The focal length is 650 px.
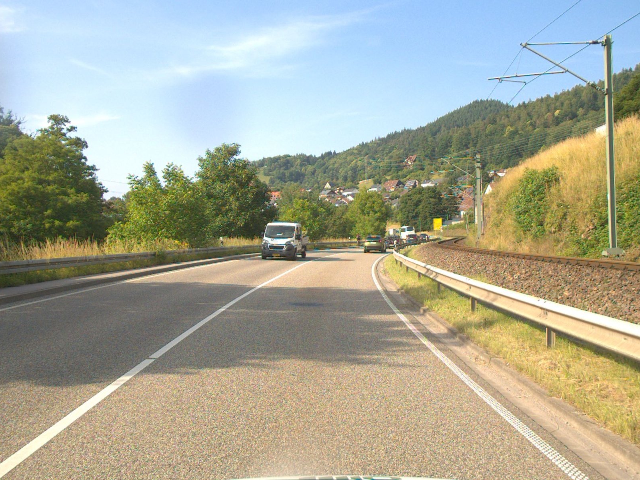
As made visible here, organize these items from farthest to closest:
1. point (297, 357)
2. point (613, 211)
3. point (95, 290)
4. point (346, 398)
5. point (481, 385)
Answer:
point (613, 211) > point (95, 290) > point (297, 357) > point (481, 385) > point (346, 398)

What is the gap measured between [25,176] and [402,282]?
38486 mm

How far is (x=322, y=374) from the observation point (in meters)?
7.23

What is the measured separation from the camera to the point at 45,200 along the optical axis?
49.6 meters

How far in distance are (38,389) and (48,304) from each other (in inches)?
292

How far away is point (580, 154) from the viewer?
34.7 meters

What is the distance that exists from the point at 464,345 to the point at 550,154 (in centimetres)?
3352

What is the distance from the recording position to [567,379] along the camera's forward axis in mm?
6585

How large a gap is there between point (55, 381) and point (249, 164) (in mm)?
50481

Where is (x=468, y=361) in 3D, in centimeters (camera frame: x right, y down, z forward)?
(193, 150, 842)

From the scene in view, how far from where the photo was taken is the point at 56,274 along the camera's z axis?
19.0 metres

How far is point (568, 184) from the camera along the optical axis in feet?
108

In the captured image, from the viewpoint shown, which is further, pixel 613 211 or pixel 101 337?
pixel 613 211

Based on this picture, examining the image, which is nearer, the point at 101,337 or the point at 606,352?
the point at 606,352

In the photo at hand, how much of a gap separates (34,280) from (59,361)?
11.3 metres

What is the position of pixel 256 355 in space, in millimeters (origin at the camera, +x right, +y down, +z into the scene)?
(-823, 1426, 8390)

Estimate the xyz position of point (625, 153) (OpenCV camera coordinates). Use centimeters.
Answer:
(1372, -371, 2914)

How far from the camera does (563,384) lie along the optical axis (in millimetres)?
6409

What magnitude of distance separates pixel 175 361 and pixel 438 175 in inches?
2053

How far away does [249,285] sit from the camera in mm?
19939

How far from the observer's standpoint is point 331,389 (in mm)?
6597

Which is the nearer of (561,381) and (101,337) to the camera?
(561,381)

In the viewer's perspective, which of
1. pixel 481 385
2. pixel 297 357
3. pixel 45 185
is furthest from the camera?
pixel 45 185
